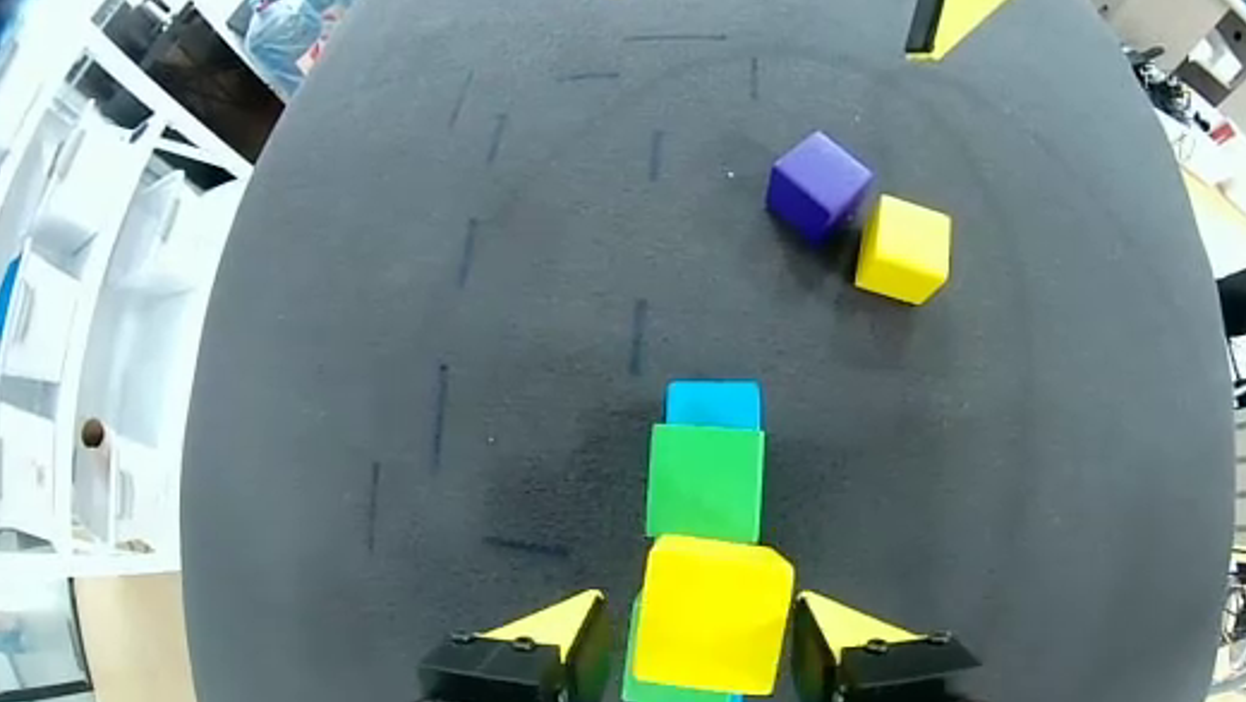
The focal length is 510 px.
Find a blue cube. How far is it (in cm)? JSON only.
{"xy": [693, 403], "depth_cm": 16.4}
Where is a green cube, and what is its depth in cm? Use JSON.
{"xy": [705, 468], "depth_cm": 13.2}
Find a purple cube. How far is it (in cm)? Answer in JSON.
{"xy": [815, 188], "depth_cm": 17.7}
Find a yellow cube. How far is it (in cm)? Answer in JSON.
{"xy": [715, 595], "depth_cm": 10.0}
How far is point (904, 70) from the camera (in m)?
0.22
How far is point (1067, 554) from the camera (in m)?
0.18
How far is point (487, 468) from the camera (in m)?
0.19
